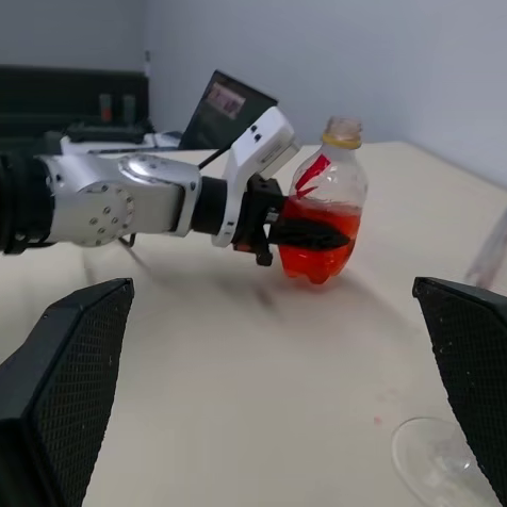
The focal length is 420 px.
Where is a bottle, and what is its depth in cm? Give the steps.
Pixel: (328, 190)
Opposite edges: (289, 191), (362, 207)
Span in the image = sqrt((362 - 289)^2 + (207 - 191)^2) = 75 px
Actual span: about 6.3 cm
Depth = focal length * actual span / span in the image = 420 * 6.3 / 75 = 35.3 cm
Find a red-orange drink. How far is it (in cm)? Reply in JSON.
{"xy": [319, 266], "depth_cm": 37.5}
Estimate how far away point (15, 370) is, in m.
0.062
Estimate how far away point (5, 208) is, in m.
0.260
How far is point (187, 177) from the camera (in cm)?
32.6
